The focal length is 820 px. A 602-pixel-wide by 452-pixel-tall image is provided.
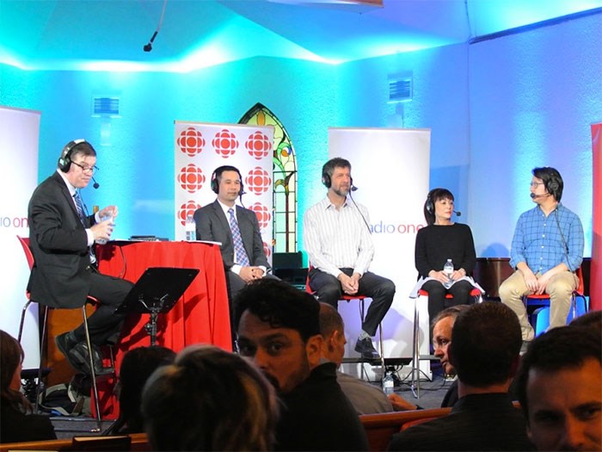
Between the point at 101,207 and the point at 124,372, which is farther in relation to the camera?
the point at 101,207

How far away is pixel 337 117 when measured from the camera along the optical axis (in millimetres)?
9672

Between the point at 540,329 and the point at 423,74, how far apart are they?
3082mm

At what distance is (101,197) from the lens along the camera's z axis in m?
9.74

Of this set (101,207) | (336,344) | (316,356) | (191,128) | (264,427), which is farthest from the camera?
(101,207)

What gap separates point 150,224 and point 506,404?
8.07m

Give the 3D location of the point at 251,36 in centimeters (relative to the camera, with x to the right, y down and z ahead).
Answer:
(-58, -220, 957)

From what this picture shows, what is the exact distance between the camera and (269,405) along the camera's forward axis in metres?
1.24

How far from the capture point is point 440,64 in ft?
28.9

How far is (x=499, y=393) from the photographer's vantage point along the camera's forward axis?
79.0 inches

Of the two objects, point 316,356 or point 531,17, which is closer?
point 316,356

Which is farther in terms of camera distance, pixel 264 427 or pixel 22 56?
pixel 22 56

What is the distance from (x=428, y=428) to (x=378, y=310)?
428 centimetres

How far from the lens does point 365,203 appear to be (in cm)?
675

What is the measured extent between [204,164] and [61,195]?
2.45 meters

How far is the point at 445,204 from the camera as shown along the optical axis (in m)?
6.65

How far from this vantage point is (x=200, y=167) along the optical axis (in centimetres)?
724

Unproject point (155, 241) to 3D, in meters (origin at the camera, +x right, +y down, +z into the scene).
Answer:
(-0.93, 0.10, 5.25)

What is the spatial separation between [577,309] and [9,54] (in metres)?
6.82

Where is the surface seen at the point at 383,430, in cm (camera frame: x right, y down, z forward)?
(24, 60, 242)

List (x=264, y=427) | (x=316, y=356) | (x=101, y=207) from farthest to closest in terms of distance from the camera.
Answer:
(x=101, y=207)
(x=316, y=356)
(x=264, y=427)

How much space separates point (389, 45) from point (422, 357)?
3996 millimetres

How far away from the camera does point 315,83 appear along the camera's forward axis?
9.81 m
